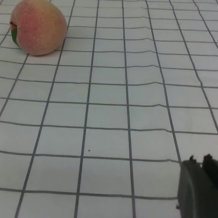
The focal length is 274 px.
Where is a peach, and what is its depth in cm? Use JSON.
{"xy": [39, 28], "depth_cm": 36.2}
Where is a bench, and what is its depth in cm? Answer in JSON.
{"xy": [110, 118], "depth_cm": 31.0}
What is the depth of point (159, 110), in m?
0.319
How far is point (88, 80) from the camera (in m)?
0.363
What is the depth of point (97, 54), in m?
0.411
